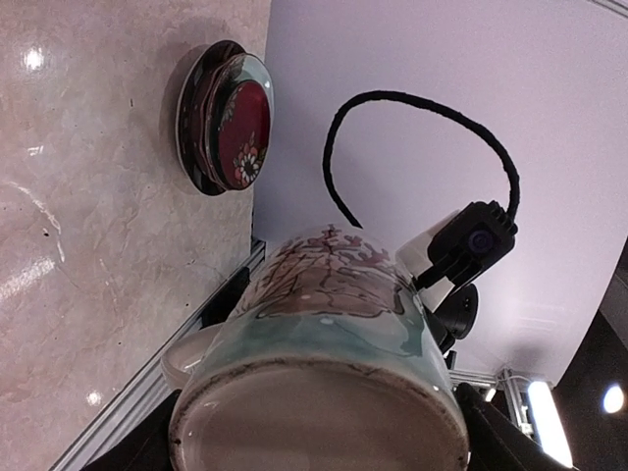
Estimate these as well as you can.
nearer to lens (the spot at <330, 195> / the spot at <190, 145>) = spot at <190, 145>
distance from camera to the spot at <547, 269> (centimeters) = 70.7
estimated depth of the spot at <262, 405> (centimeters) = 6.7
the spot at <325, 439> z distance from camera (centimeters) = 6.8
